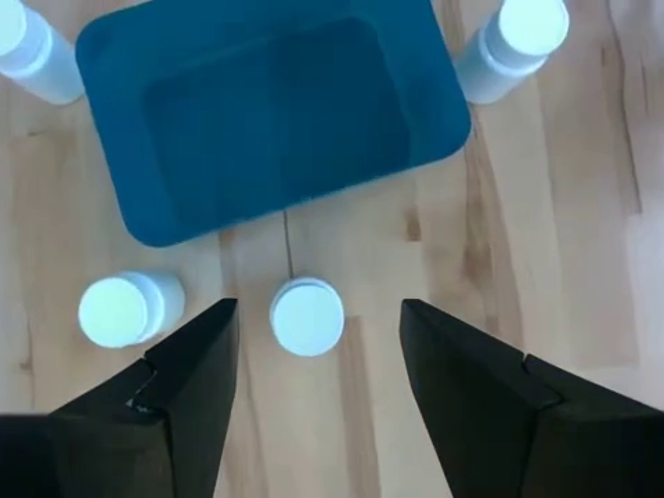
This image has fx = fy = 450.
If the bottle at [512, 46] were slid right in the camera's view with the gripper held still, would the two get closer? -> no
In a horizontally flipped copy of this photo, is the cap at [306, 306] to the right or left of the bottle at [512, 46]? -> right
